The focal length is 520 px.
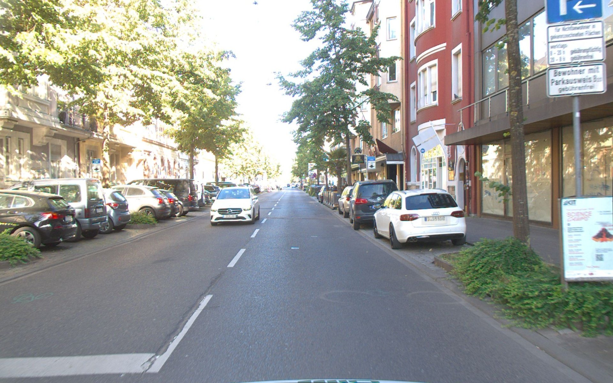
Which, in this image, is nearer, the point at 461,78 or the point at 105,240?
the point at 105,240

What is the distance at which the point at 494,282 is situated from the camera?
6.72 metres

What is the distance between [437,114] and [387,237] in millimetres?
11779

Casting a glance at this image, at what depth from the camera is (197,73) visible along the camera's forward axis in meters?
21.3

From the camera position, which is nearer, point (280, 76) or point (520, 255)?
point (520, 255)

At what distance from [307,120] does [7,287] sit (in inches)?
878

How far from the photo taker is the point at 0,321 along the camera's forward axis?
624 cm

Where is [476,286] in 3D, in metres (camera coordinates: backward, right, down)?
(-7.53, 2.40, 1.37)

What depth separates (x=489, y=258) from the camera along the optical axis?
7.61 metres

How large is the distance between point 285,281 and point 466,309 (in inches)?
117

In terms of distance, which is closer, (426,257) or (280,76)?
(426,257)

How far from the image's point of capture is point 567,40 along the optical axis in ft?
19.1

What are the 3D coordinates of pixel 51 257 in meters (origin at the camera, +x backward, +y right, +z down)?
(-12.14, -6.13, 1.55)

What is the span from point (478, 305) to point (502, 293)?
1.14 feet

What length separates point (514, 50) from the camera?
26.1 ft

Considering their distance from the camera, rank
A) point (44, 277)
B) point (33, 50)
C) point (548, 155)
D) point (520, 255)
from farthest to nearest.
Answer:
point (548, 155), point (33, 50), point (44, 277), point (520, 255)

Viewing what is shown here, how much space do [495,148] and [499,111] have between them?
1.50 m

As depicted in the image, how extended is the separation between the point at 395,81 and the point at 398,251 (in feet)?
78.5

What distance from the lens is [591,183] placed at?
1313cm

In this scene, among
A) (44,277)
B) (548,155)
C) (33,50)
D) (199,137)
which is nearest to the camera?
(44,277)

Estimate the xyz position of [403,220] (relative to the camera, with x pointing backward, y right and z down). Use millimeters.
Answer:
(-12387, 2203, 723)

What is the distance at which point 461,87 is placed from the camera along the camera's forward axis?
22390 mm

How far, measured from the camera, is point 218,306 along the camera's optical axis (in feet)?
22.0
